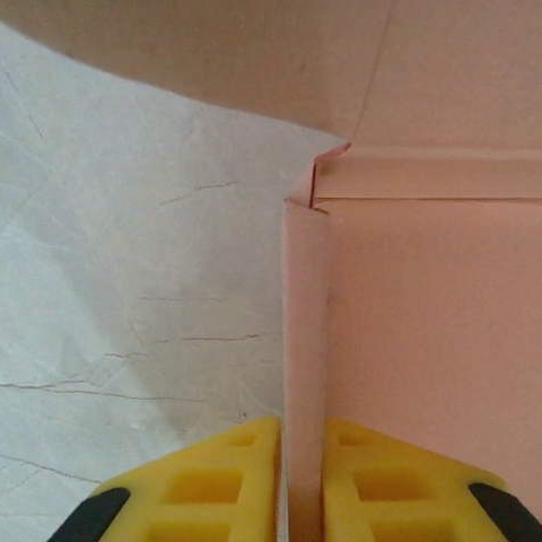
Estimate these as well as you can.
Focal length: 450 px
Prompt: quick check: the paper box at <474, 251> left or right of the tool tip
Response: right

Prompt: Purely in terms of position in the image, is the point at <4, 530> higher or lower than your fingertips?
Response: lower

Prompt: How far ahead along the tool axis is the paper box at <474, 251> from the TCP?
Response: 2.6 cm

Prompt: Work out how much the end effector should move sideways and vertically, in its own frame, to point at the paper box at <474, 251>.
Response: 4.1 cm right, then 3.2 cm up

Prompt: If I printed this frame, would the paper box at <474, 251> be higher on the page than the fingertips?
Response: yes

